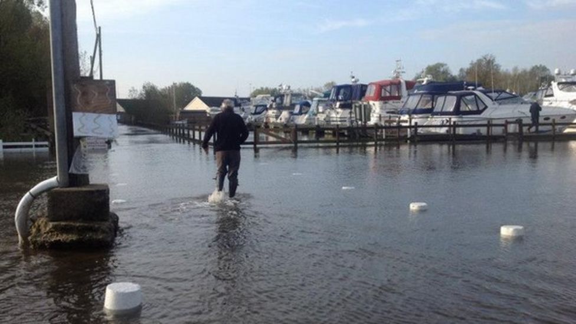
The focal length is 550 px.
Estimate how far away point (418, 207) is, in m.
8.828
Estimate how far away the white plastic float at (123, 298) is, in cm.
454.7
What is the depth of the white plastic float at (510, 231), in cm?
694.5
